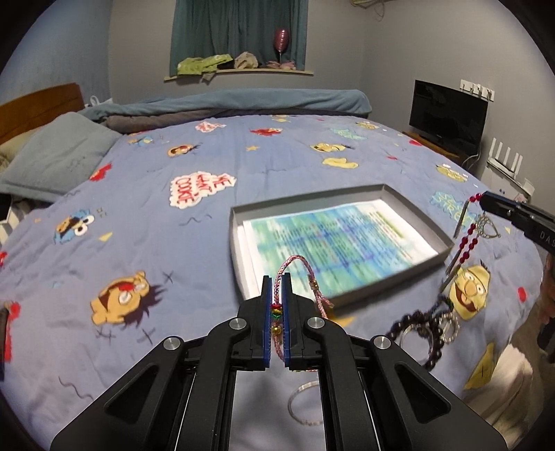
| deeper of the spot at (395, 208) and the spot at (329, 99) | The spot at (329, 99). |
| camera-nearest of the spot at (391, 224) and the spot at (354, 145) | The spot at (391, 224). |
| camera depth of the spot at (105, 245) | 28.2 centimeters. |
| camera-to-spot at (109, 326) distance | 17.3 centimeters. |
